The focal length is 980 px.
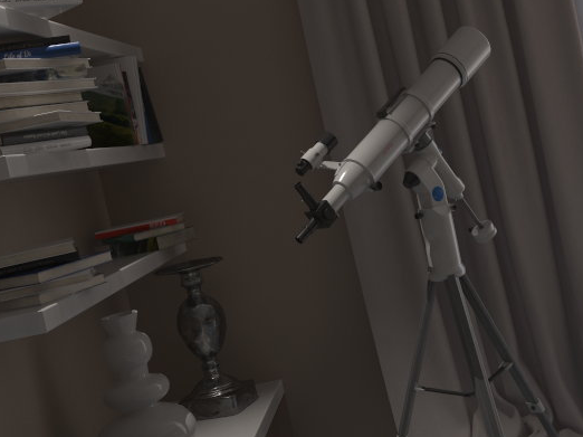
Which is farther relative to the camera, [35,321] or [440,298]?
[440,298]

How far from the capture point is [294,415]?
3.48 m

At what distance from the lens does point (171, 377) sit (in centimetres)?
351

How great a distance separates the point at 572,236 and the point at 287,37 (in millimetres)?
1166

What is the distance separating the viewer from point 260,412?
10.1 ft

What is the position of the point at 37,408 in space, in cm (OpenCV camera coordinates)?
(-62, 47, 261)

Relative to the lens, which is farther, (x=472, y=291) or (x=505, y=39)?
(x=505, y=39)

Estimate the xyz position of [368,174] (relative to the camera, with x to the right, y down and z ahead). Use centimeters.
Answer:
(19, -11, 248)

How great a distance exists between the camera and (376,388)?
11.3 ft

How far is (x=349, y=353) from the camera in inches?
135

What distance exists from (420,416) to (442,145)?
90 centimetres

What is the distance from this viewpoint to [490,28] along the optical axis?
3.15 m

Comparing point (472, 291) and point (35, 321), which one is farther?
point (472, 291)

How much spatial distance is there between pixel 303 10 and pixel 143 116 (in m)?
0.62

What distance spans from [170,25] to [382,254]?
1.05m

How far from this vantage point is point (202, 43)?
3392mm

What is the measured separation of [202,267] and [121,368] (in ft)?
1.85

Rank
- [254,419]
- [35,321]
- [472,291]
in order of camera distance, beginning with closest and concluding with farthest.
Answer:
[35,321]
[472,291]
[254,419]

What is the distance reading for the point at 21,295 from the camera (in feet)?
7.43

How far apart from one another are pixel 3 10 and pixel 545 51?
5.44 feet

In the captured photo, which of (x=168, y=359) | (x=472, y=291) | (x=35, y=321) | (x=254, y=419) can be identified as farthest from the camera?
(x=168, y=359)

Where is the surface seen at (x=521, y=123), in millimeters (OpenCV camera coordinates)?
(744, -310, 3130)

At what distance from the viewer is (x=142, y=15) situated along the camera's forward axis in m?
3.41
